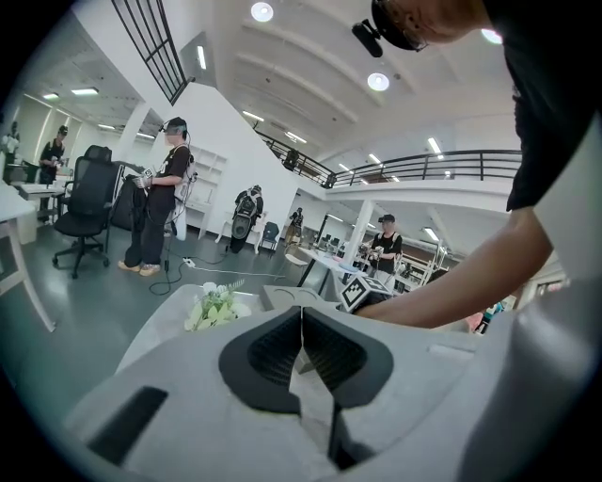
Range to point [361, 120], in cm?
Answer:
476 cm
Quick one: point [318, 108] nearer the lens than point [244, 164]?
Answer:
nope
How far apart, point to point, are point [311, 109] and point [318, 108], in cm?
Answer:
33 cm
